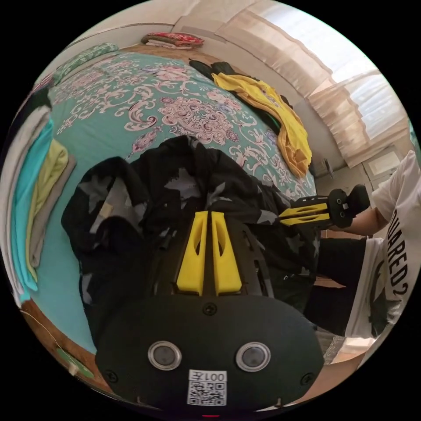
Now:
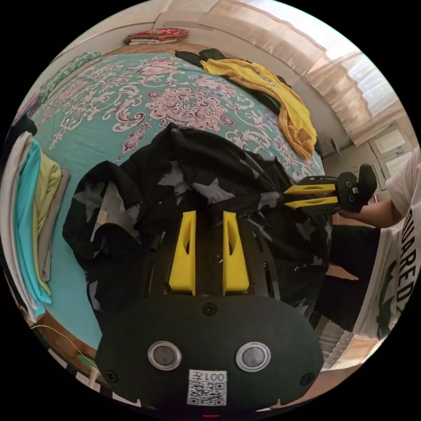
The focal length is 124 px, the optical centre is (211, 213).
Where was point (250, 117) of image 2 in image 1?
[252, 134]
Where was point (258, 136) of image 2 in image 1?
[258, 153]
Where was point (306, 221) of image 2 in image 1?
[295, 236]
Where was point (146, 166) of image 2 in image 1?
[155, 168]
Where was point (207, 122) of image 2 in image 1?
[214, 135]
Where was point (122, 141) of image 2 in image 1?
[133, 140]
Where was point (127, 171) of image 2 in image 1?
[136, 170]
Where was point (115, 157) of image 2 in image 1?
[126, 155]
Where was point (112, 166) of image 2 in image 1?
[123, 162]
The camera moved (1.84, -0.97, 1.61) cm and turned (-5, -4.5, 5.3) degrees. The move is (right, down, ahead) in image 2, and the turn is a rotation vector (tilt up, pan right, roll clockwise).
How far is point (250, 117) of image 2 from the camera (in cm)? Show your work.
Same point in image 1: (252, 134)
Lens distortion: too large to triangulate
Depth: about 32.1 cm
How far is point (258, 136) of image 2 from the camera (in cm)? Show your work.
Same point in image 1: (258, 153)
Lens distortion: too large to triangulate
Depth: about 30.9 cm
